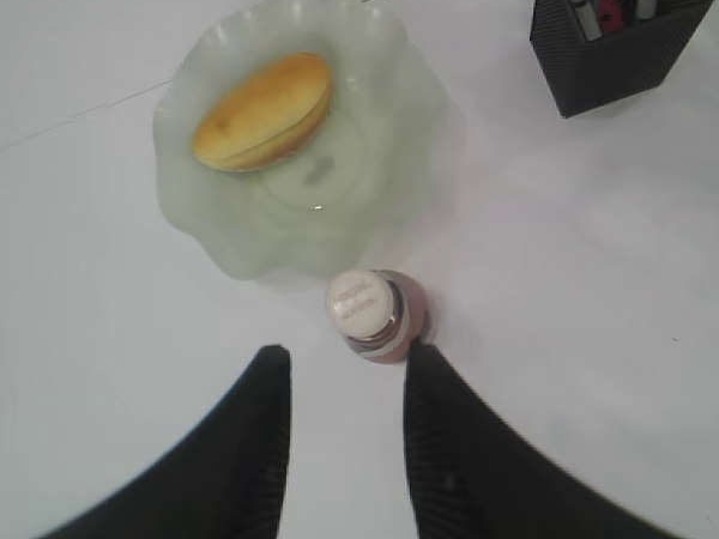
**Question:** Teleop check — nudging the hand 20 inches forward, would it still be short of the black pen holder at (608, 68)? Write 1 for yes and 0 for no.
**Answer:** 0

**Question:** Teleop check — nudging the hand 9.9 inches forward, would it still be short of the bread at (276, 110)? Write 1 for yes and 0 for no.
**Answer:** 1

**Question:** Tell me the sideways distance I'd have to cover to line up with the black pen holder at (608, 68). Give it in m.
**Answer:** My estimate is 0.166 metres right.

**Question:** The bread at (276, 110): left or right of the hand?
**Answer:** Easy: left.

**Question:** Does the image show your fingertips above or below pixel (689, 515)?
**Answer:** In the image, the fingertips are above pixel (689, 515).

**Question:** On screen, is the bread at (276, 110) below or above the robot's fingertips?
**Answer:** The bread at (276, 110) appears above the robot's fingertips in the 2D image.

